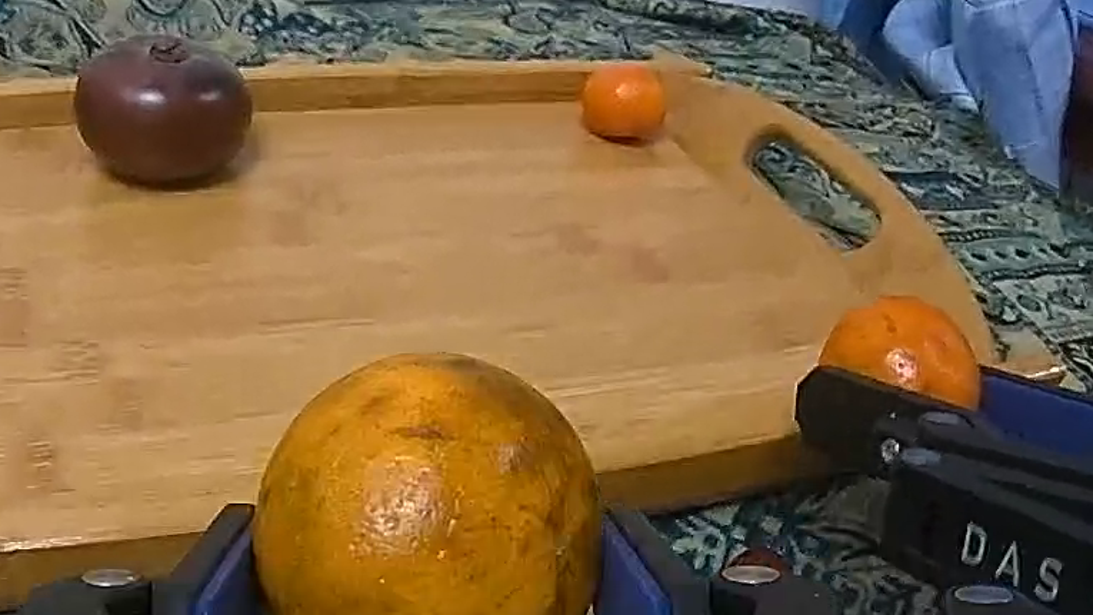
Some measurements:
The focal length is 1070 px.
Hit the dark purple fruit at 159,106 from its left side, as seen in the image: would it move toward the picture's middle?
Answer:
yes
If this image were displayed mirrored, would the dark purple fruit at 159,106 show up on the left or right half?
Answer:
right
